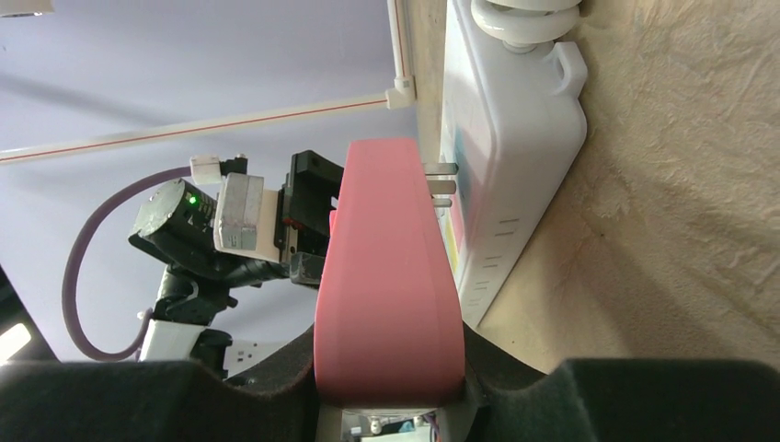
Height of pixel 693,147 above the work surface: 0 millimeters
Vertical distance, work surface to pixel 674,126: 0 millimeters
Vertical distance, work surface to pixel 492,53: 24 millimeters
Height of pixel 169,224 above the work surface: 238 millimeters
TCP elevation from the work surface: 68 millimeters
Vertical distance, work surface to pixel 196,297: 260 millimeters
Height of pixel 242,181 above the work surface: 160 millimeters
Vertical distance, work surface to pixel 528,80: 16 millimeters
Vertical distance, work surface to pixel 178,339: 299 millimeters
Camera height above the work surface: 63 millimeters
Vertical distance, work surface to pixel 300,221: 138 millimeters
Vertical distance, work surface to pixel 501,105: 26 millimeters
